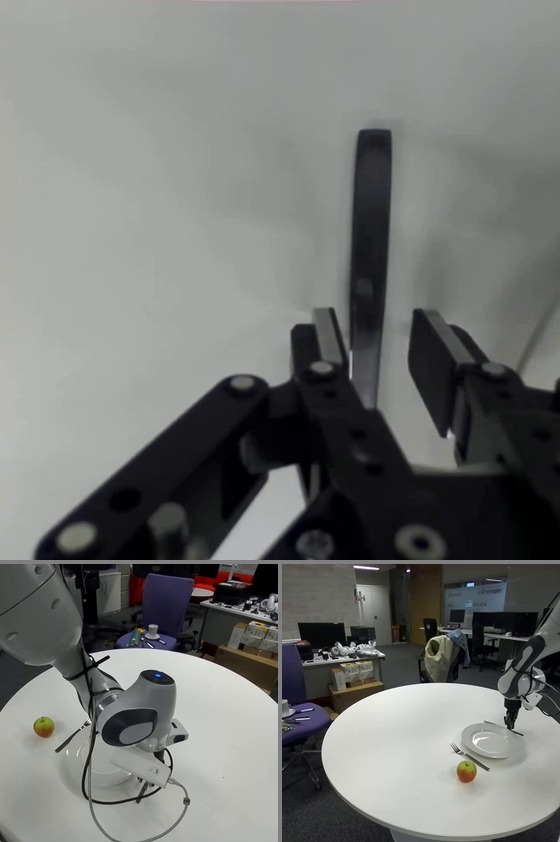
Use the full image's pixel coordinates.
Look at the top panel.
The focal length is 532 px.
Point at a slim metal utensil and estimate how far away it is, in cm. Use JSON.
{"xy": [372, 211], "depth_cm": 16.1}
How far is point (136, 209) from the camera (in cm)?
17.0
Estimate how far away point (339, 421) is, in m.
0.100
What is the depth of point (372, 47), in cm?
15.4
